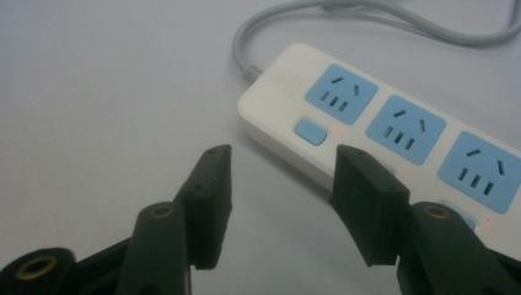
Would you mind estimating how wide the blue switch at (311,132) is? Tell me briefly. The blue switch at (311,132): about 1.2 centimetres.
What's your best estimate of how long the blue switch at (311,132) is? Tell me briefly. About 1.7 centimetres.
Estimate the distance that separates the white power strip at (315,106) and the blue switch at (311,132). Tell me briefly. Estimated: 1.8 centimetres.
